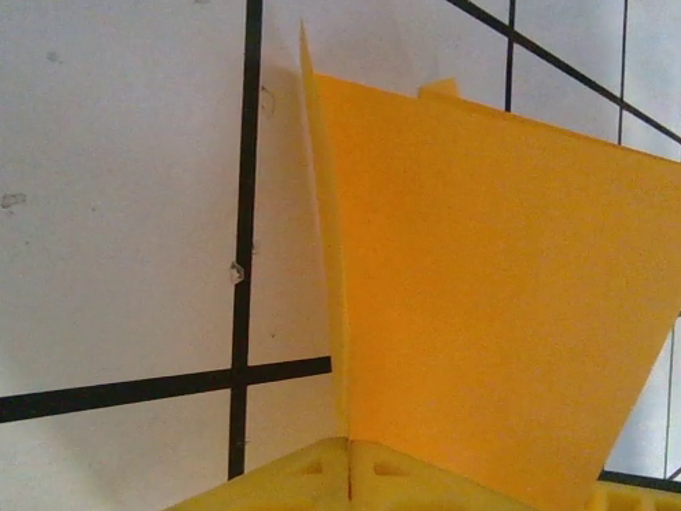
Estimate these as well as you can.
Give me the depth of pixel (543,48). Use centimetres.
19.4
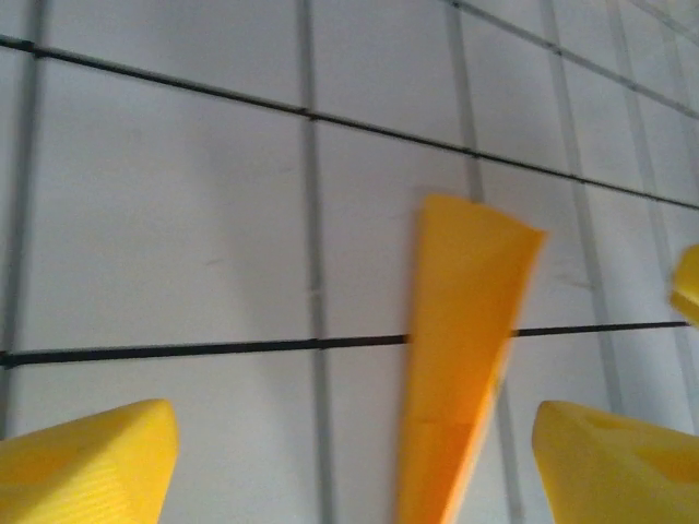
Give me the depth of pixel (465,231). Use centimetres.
22.4
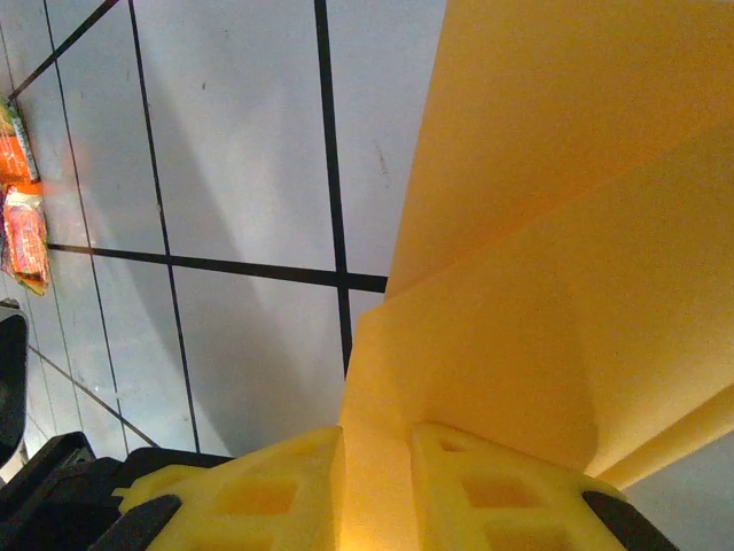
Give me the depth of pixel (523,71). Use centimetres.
7.2
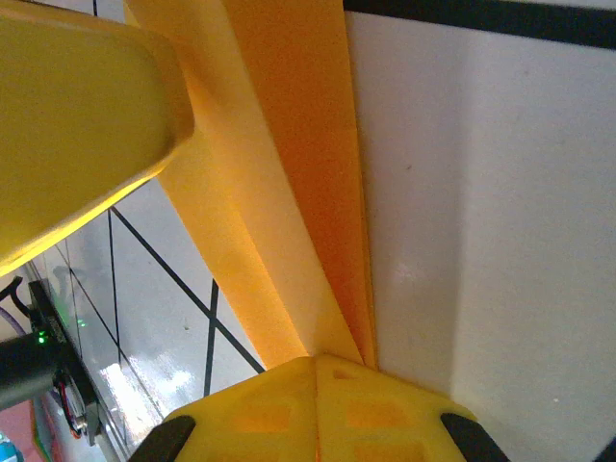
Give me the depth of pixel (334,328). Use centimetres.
8.5
